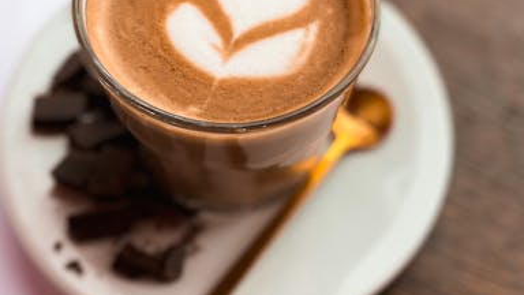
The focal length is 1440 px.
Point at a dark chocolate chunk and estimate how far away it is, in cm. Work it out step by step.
Pixel: (101, 221)
Endpoints: (68, 230), (137, 213)
Apparent span = √((137 − 68)² + (230 − 213)²) = 71 px
Real span ≈ 2.1 cm
Distance = focal length × real span ÷ apparent span = 1440 × 2.1 ÷ 71 = 42.6 cm
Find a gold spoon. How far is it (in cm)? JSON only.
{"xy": [348, 137], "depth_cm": 44.8}
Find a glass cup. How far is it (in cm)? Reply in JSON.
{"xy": [225, 144], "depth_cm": 38.8}
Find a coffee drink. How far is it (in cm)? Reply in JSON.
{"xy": [227, 34], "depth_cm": 39.7}
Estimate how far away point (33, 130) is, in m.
0.43
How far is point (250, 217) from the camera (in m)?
0.44
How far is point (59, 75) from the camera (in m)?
0.44
